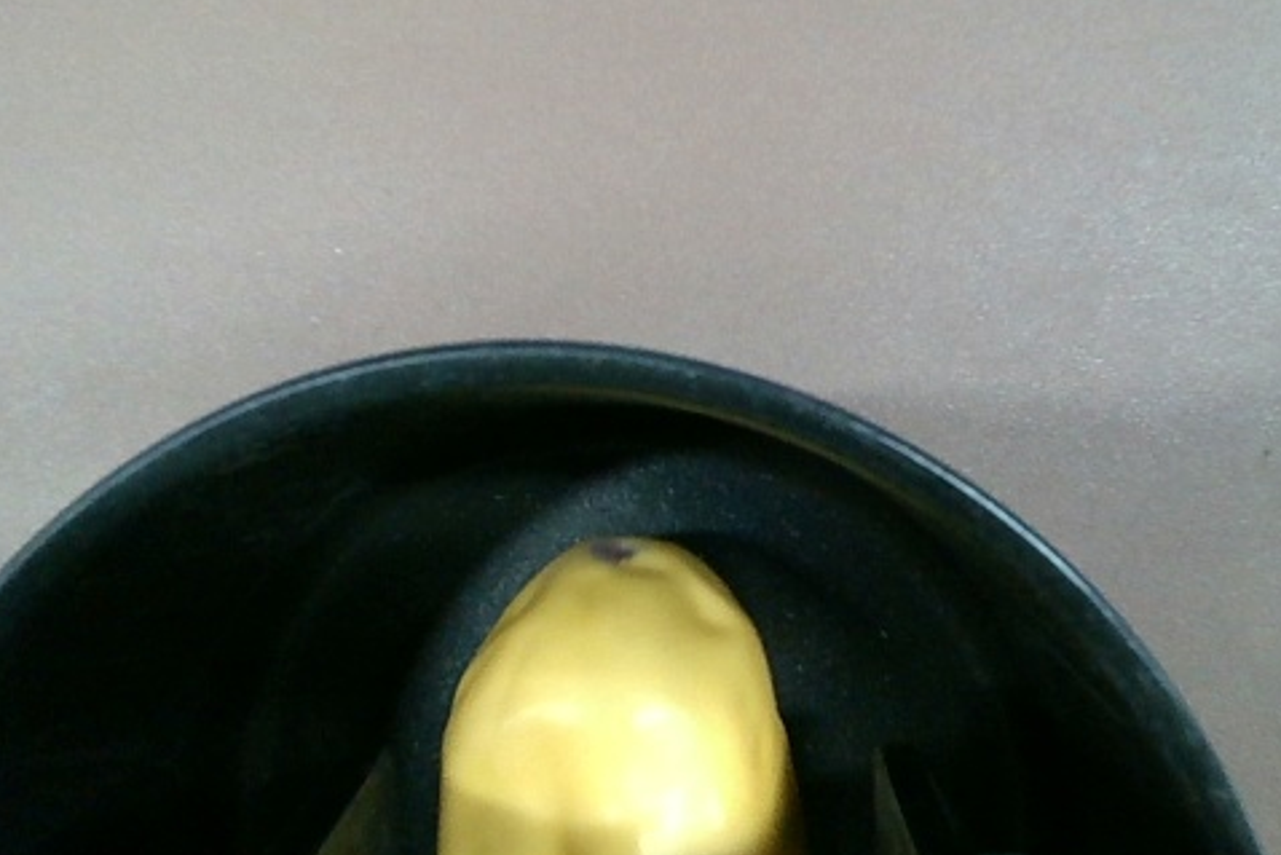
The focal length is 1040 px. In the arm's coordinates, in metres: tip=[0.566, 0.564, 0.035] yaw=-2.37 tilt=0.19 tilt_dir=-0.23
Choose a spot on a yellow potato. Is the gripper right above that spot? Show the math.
Yellow potato: pixel (623, 789)
Where the gripper would land: (634, 783)
Error right in the image ≈ 0.003 m
Error up in the image ≈ 0.007 m
Image right, in the arm's axes = (cos(yaw), sin(yaw)) = (cos(-2.37), sin(-2.37)) = (-0.717, -0.697)
Image up, in the arm's axes = (-sin(yaw), cos(yaw)) = (0.697, -0.717)
Move = error right * image right + error up * image up = 0.003 * (-0.717, -0.697) + 0.007 * (0.697, -0.717) = (0.003, -0.007) m
Target = tip + move = (0.566, 0.564) + (0.003, -0.007) = (0.569, 0.557) m
Distance to move = sqrt(0.003^2 + (-0.007)^2) = 0.008 m
Lined up (within 0.02 m)? 0.008 < 0.02, so yes
